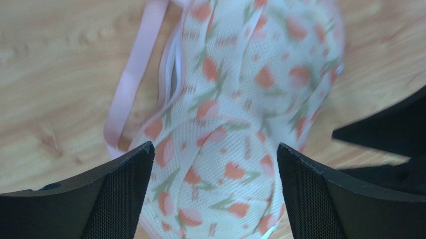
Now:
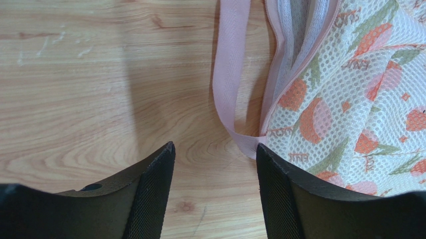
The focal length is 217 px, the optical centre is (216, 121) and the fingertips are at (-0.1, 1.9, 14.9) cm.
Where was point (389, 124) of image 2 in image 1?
[210, 167]
